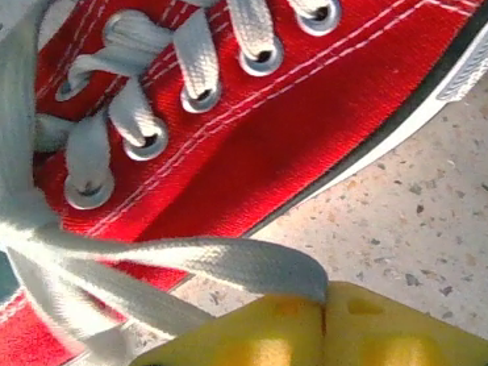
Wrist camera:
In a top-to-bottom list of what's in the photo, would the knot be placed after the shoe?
yes
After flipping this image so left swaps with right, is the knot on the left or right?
right
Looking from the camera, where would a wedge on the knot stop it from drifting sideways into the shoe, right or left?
right
